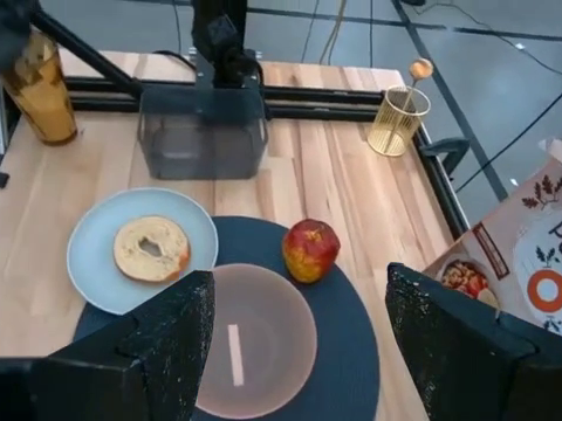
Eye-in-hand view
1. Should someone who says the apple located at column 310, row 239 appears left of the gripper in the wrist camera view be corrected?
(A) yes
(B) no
(A) yes
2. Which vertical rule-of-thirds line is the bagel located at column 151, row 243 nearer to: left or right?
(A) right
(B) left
(B) left
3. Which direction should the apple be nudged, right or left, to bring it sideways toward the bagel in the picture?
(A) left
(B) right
(A) left
